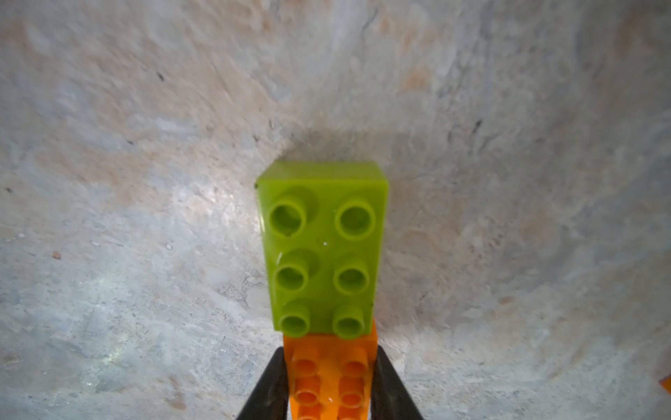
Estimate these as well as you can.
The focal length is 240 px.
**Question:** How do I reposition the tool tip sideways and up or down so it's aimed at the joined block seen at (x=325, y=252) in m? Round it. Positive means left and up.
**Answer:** [0.00, 0.05]

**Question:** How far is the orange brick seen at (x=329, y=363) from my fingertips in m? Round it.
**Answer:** 0.02

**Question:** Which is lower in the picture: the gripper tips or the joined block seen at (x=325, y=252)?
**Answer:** the gripper tips

